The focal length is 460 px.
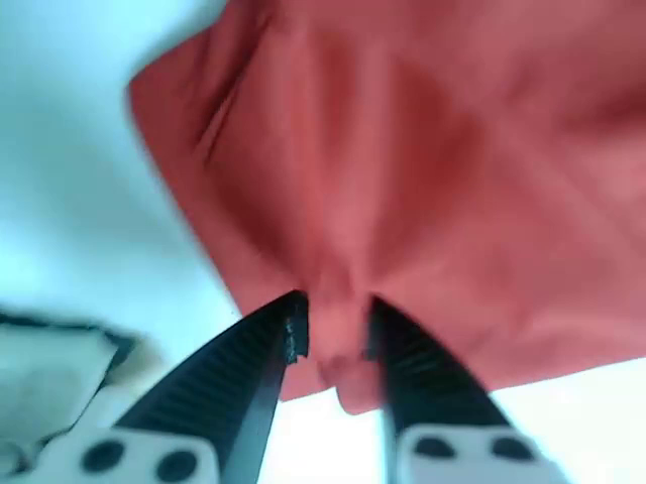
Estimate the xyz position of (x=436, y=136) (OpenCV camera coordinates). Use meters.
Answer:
(0.033, -0.027, 0.126)

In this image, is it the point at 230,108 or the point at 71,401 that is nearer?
the point at 230,108

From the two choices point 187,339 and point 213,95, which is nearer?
point 213,95

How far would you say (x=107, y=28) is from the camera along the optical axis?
116 millimetres

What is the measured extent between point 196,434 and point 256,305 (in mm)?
62

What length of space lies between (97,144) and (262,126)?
1.90 inches

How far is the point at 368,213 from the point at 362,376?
0.055 metres

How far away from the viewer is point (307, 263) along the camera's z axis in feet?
0.442

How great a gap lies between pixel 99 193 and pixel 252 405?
81 millimetres

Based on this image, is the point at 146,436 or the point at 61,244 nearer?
the point at 146,436

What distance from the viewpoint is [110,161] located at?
13.0 cm

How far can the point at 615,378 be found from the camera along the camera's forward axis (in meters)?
0.167

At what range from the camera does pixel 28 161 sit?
5.14 inches

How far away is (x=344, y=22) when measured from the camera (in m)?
0.112

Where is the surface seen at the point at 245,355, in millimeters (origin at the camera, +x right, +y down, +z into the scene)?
(-16, 27, 105)

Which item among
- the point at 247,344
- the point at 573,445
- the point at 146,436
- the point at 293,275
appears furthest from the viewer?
the point at 573,445

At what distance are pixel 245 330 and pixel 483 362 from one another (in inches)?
3.30

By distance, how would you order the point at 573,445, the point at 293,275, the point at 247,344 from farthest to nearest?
the point at 573,445 > the point at 293,275 > the point at 247,344

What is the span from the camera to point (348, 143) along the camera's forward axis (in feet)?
0.406

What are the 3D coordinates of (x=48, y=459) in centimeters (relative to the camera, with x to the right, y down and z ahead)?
(-4.2, 3.5, 7.2)

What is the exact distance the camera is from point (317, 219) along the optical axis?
0.426 feet

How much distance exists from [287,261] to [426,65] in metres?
0.066

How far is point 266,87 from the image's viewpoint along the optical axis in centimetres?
11.4
